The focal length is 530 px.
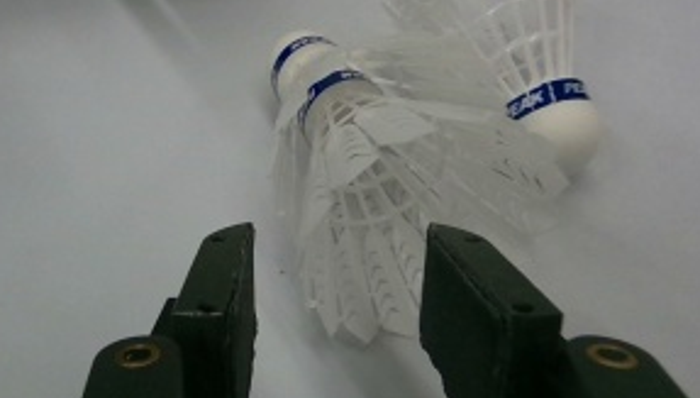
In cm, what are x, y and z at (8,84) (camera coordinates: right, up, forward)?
(-14.3, 4.8, 21.1)

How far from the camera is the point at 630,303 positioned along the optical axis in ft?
0.47

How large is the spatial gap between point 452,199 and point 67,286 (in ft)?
0.38

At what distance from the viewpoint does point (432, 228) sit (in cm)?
10.0

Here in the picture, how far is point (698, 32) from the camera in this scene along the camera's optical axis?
203 mm

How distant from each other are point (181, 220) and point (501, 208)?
0.10 metres

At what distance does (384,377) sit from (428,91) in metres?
0.08

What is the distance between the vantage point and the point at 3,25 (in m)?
0.24

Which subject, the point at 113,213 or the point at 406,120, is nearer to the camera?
the point at 406,120

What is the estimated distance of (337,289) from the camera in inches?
5.81

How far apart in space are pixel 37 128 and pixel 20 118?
11mm

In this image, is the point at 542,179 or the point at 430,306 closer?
the point at 430,306

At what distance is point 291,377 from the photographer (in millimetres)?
134

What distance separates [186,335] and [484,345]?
0.138ft

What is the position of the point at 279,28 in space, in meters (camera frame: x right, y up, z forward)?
(-0.029, 0.070, 0.221)

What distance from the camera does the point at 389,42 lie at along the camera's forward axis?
166 millimetres

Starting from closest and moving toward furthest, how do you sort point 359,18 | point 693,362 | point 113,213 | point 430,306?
point 430,306
point 693,362
point 113,213
point 359,18

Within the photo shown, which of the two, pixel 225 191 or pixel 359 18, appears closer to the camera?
pixel 225 191

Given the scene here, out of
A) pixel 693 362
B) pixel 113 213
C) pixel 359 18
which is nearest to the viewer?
pixel 693 362

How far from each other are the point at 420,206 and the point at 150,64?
130 millimetres

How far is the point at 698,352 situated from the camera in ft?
0.44

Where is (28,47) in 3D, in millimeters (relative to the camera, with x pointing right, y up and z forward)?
(-143, 68, 225)

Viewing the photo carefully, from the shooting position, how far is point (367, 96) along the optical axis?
0.465 ft
